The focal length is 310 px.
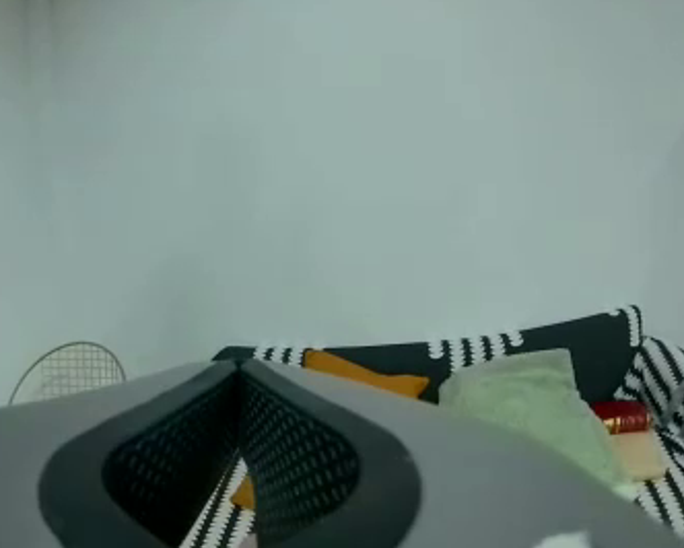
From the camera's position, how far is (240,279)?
1195mm

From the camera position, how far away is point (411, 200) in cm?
107.7

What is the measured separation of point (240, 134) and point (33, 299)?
1.32 meters

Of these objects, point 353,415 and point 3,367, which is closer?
point 353,415

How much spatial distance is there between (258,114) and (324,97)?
0.25m

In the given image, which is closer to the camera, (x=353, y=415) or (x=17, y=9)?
(x=353, y=415)

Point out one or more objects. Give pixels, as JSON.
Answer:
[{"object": "orange pillow", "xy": [359, 373]}, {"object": "green cushion", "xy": [526, 406]}]

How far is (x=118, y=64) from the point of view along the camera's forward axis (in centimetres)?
95.0

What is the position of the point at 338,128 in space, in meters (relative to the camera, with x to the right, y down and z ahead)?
(0.009, -0.498, 1.019)

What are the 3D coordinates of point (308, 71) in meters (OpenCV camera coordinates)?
(-0.084, -0.714, 0.962)

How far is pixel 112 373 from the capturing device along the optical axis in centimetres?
119.2

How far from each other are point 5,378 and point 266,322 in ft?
4.18

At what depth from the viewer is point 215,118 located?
3.342ft

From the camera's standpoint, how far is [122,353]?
135.0 centimetres

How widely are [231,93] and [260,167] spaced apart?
318 millimetres

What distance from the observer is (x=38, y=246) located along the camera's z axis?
3.516ft

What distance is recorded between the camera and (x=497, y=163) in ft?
3.35
